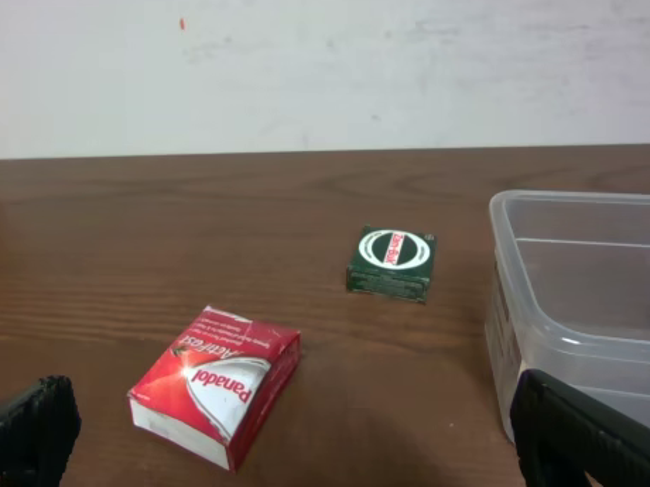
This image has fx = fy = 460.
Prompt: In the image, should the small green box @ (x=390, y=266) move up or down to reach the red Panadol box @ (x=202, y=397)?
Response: Down

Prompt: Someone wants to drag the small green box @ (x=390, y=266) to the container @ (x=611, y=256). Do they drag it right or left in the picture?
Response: Right

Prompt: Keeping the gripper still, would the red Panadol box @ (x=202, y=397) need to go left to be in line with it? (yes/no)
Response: No

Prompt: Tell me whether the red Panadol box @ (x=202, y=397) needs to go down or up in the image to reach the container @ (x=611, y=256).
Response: Up

